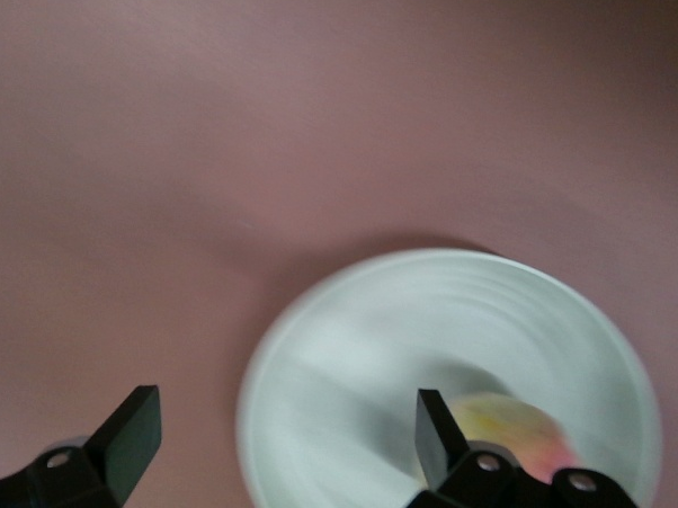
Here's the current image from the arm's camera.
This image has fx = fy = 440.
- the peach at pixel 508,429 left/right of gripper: Right
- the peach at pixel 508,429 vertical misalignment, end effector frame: Down by 1.6 inches
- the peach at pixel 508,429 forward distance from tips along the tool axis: 1.9 inches
